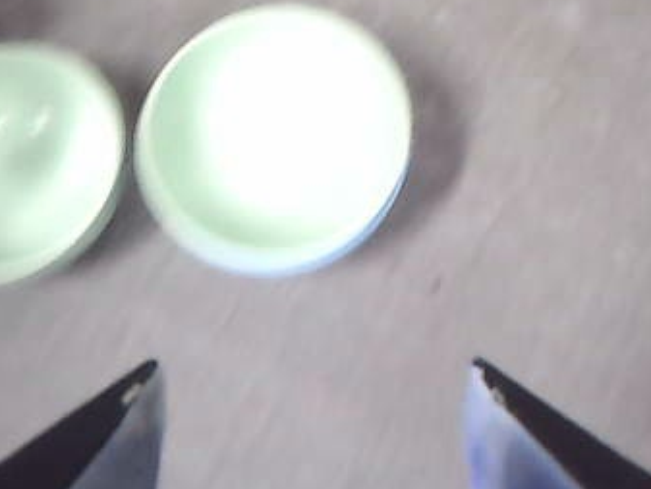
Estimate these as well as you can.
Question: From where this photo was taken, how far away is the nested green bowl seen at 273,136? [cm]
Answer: From where the picture was taken, the nested green bowl seen at 273,136 is about 49.9 cm away.

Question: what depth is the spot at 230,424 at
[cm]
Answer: The depth of the spot at 230,424 is 45.5 cm.

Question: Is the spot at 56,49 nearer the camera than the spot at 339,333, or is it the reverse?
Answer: Between the spot at 56,49 and the spot at 339,333, the one closer to the camera is the spot at 339,333.

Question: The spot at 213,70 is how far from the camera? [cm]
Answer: The range from the camera to the spot at 213,70 is 47.4 cm.

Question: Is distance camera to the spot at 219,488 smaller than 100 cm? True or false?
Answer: true

